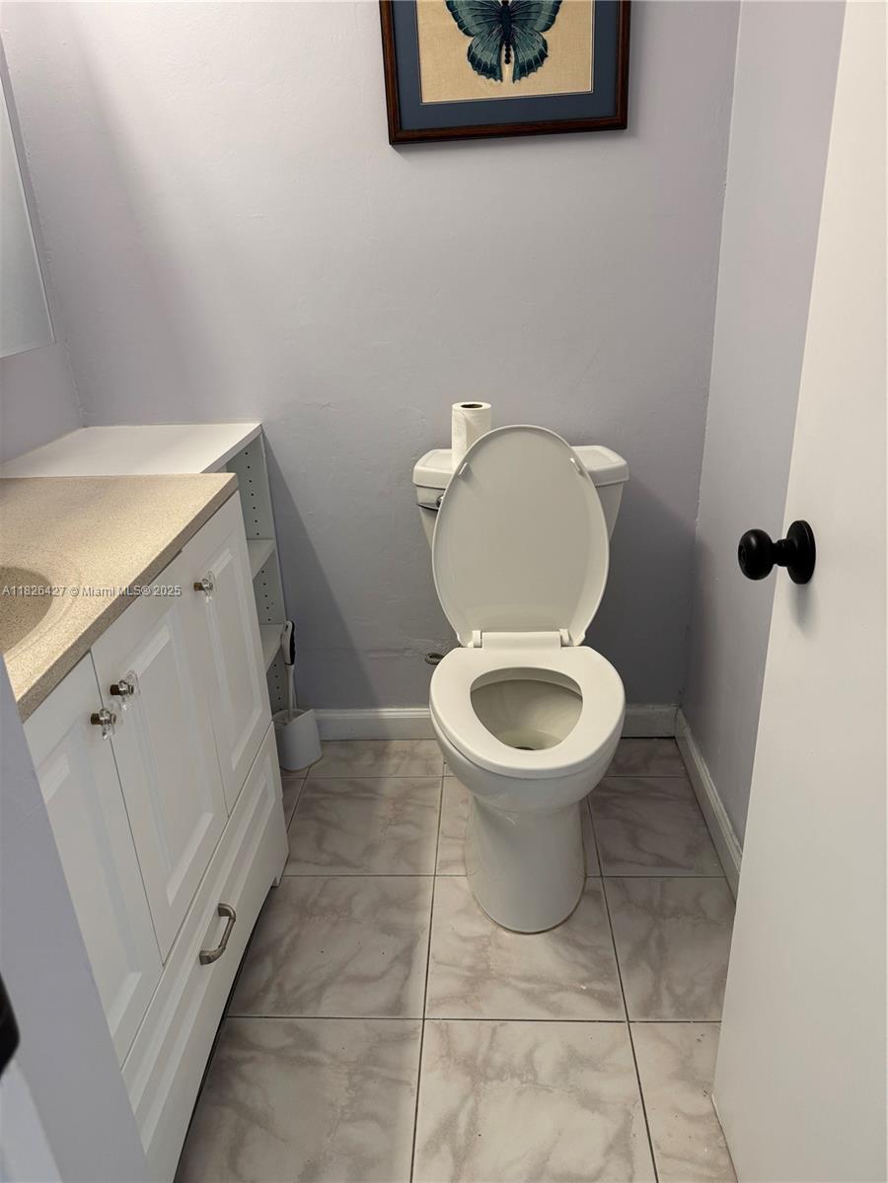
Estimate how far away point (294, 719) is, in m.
1.999
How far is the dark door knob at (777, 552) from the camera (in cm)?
85.0
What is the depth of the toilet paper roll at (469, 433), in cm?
171.8
